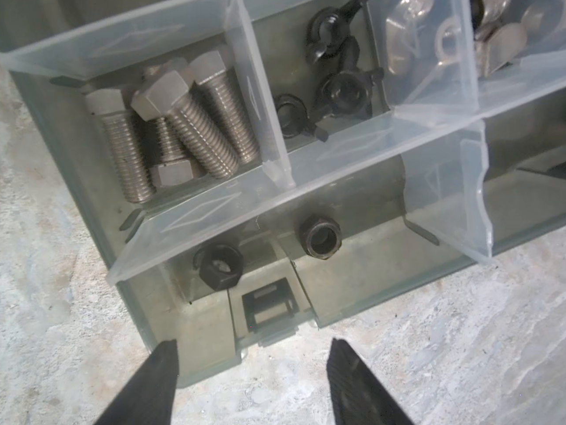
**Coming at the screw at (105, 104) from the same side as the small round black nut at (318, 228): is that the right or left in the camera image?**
right

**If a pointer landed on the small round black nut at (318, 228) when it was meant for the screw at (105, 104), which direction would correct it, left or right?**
left

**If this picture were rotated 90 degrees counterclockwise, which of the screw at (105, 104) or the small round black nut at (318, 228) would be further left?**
the screw

